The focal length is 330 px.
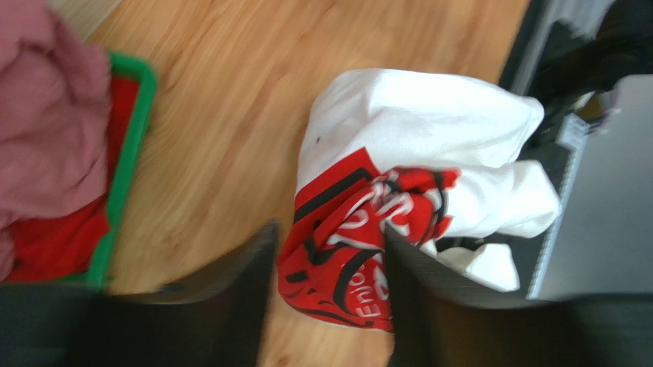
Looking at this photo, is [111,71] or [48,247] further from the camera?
[111,71]

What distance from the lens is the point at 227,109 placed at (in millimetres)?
366

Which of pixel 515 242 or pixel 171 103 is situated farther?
pixel 515 242

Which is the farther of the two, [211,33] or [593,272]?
[593,272]

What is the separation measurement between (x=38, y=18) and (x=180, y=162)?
16.8 cm

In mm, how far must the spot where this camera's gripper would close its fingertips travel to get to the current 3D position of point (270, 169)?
235

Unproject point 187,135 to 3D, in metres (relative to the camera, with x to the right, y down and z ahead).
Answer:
(-0.153, -0.055, 0.352)

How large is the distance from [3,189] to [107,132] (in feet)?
0.332

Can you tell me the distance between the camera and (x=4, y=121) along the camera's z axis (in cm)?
18.3

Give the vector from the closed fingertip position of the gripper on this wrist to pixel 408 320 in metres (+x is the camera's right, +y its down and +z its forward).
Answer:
(0.022, 0.018, -0.057)

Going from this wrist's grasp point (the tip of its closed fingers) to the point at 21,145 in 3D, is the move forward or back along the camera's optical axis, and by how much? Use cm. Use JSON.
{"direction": "forward", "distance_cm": 5.1}

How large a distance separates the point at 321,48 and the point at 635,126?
518 mm

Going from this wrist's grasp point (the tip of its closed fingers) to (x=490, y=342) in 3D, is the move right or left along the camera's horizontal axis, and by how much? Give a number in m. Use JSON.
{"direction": "right", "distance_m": 0.025}

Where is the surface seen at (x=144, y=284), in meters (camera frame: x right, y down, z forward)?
(-0.186, 0.097, 0.328)

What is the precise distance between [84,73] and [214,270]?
0.269m

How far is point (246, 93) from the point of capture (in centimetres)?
37.3

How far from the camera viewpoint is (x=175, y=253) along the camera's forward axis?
33.8cm

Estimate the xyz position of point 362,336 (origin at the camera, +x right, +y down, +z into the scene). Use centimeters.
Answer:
(3.6, 17.2, 38.0)

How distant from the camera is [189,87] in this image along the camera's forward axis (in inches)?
14.08

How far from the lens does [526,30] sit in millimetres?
496

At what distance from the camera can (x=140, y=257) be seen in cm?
32.9

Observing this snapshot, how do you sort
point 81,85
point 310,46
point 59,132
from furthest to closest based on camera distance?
1. point 310,46
2. point 81,85
3. point 59,132

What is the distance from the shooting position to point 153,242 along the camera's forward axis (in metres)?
0.333

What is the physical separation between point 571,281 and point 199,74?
55.4 centimetres

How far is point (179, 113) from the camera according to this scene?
35.2 centimetres

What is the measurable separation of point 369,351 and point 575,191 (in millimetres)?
375

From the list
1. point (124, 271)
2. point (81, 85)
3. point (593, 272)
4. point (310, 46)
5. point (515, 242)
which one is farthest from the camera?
point (593, 272)
